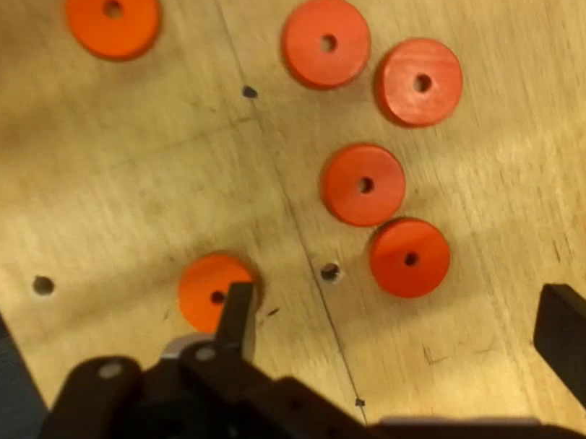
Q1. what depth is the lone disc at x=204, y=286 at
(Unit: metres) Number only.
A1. 0.231

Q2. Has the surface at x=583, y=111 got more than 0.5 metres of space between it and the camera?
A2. No

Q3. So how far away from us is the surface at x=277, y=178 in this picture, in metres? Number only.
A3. 0.234

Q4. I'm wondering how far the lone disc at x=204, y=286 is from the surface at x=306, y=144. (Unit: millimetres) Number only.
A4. 76

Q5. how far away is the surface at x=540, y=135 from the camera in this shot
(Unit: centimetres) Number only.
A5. 24.0

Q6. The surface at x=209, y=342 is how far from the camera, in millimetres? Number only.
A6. 118

